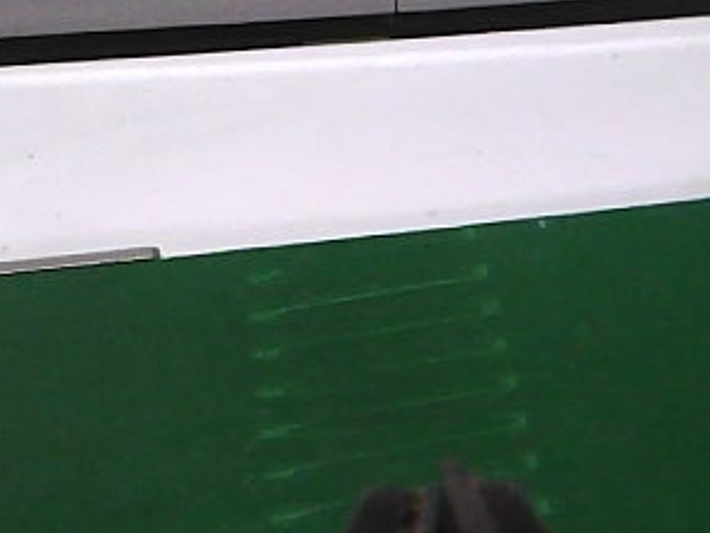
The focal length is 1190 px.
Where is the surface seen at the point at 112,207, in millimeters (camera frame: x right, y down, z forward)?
(-102, -25, 510)

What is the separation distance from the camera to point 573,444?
0.351 m

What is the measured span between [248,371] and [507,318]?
85 mm

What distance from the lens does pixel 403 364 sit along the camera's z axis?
37.2 centimetres

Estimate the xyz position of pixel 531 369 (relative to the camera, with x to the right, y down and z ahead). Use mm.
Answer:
(55, 32, 369)

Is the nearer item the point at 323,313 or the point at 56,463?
the point at 56,463

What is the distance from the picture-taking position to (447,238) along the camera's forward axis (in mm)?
404

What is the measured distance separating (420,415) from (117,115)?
25.2 cm

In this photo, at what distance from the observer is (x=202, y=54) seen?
1.881ft

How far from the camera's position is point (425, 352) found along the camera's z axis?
0.375 meters

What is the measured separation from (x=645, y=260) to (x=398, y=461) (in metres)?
0.114

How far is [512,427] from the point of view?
0.356m

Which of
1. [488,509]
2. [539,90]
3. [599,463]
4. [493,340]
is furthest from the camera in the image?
[539,90]

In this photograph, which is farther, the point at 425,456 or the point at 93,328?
the point at 93,328

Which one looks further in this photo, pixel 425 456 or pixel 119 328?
pixel 119 328

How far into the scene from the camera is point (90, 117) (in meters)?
0.545

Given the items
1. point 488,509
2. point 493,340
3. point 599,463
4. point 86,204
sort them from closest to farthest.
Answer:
point 488,509 < point 599,463 < point 493,340 < point 86,204

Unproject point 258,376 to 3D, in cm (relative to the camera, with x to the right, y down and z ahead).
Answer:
(-3.0, 3.4, 37.0)

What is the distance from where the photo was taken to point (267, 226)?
0.502 m

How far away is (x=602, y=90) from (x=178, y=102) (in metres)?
0.196

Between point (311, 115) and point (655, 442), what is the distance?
254mm

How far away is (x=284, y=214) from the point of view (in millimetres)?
505

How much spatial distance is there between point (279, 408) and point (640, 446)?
0.359ft
